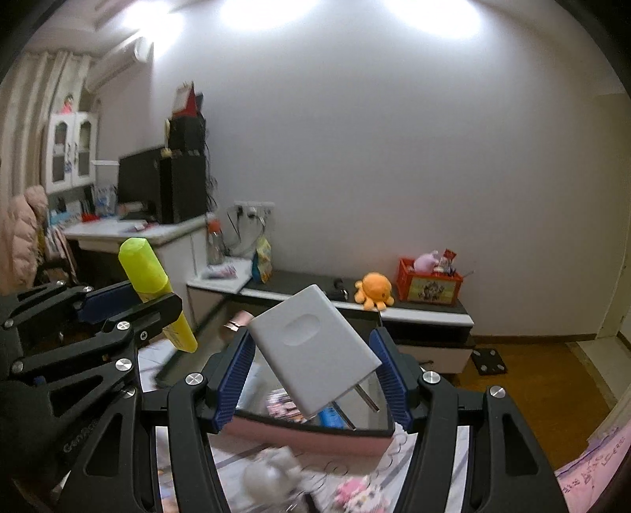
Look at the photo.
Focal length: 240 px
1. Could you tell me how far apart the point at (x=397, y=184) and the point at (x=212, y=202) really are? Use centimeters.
The segment joining the point at (x=397, y=184) and the point at (x=212, y=202) has a length of 108.0 centimeters.
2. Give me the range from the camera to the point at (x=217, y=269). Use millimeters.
Seen from the camera, the point at (x=217, y=269) lies at a depth of 1286 millimeters.
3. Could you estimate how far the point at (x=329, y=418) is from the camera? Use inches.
From where the picture was taken, the point at (x=329, y=418) is about 9.7 inches away.
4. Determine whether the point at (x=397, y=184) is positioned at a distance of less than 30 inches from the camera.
no
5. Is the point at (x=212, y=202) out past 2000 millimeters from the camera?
no
